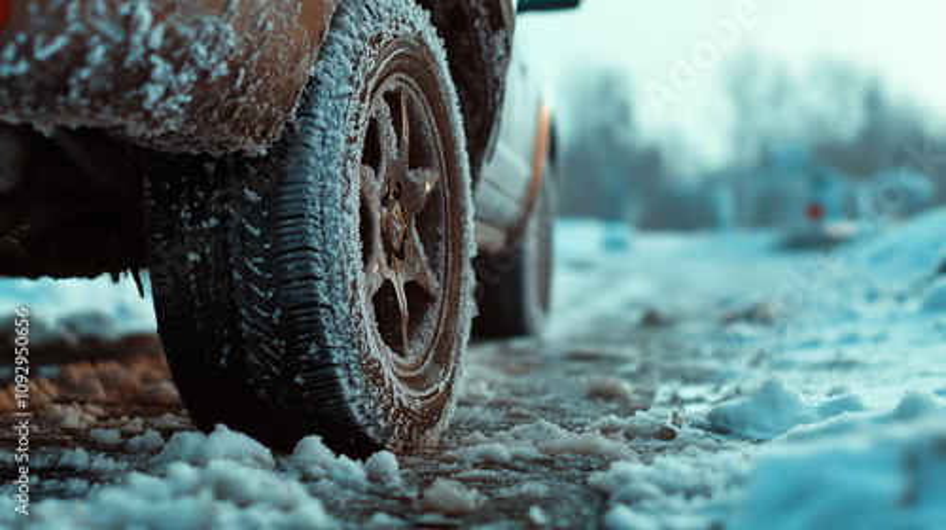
Input: what's the gap in depth from point x=288, y=19 to the wheel rim seen at x=405, y=218
A rough figure will do.
Output: 0.3 m
Input: dist the car tire seen at x=519, y=273 to the wheel spoke seen at x=419, y=267? A rough figure will do.
Output: 1.5 m
Input: Estimate how far the wheel rim seen at x=405, y=218 lies from point x=288, y=19 in the physical scene. A rough figure will do.
Output: 0.4 m
Input: depth of the wheel spoke seen at x=419, y=267
A rough figure will do.
Output: 1.8 m
